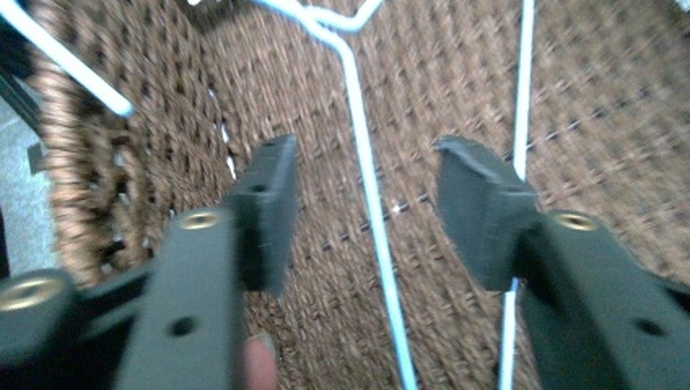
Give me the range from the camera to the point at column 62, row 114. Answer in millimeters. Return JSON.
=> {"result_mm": 87}
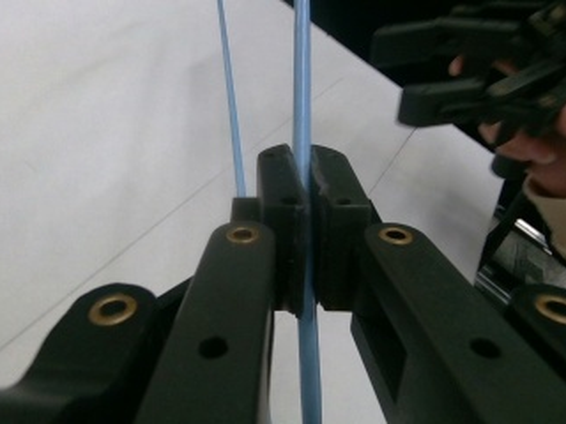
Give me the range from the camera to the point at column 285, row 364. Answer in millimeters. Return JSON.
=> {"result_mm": 209}
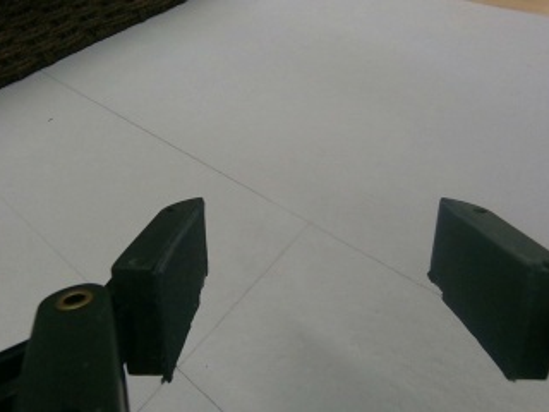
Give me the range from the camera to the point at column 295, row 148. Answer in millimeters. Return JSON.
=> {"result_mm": 233}
